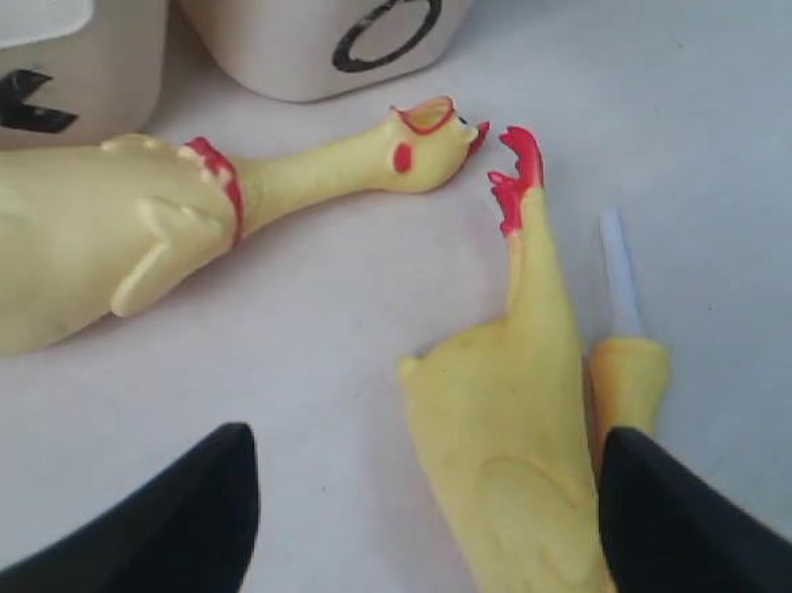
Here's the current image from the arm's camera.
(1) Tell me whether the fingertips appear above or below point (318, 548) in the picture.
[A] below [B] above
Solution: [B] above
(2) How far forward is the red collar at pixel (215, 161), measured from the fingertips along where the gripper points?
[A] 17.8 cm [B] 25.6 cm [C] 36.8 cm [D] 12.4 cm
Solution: [A] 17.8 cm
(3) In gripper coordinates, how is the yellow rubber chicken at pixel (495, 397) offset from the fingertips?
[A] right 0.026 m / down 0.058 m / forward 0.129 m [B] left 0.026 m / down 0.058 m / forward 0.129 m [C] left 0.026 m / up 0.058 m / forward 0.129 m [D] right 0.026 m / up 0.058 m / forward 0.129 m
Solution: [A] right 0.026 m / down 0.058 m / forward 0.129 m
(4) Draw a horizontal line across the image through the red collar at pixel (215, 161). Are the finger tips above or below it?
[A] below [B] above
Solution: [A] below
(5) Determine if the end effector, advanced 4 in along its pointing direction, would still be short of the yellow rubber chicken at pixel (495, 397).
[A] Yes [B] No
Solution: [A] Yes
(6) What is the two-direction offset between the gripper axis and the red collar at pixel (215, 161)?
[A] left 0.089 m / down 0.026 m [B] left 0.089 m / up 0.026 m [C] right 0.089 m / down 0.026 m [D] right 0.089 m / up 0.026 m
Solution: [B] left 0.089 m / up 0.026 m
